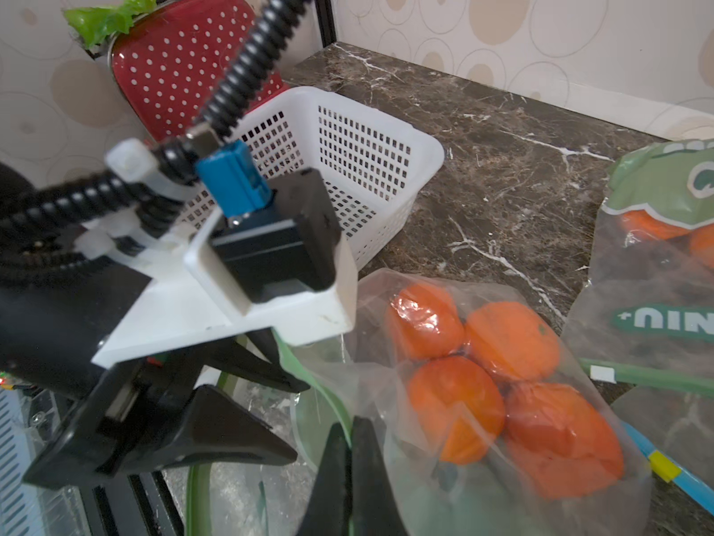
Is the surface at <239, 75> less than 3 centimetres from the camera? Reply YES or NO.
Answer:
NO
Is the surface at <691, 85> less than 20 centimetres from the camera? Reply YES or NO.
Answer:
NO
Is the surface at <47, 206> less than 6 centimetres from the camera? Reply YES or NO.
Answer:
NO
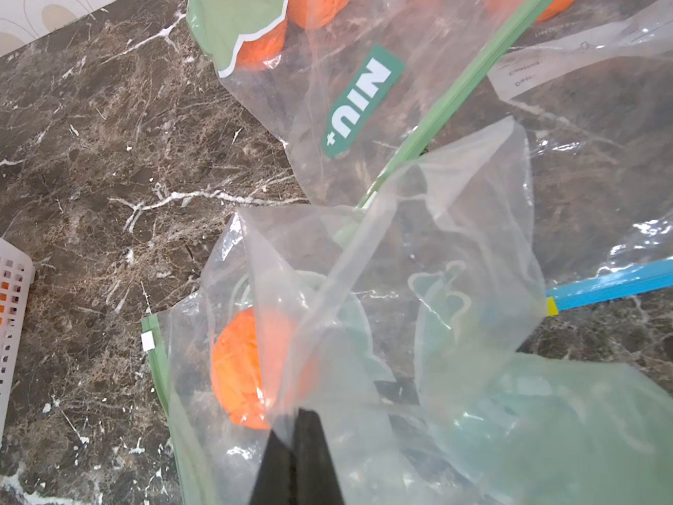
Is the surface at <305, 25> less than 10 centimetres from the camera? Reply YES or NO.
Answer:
NO
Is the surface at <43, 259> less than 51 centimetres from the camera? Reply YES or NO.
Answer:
YES
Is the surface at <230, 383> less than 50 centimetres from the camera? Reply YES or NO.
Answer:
YES
